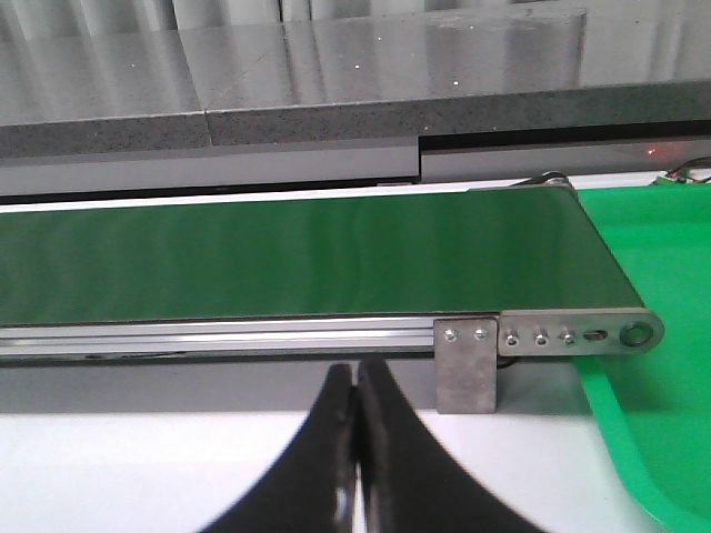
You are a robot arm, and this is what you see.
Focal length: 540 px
Distance between end-effector fingertips and the green plastic tray seen at (650,399)?
a. 50 cm
b. 98 cm
c. 25 cm
d. 13 cm
c. 25 cm
How far off are the gripper fingertips from the metal bracket seen at (464,341)?
a. 29 cm
b. 11 cm
c. 18 cm
c. 18 cm
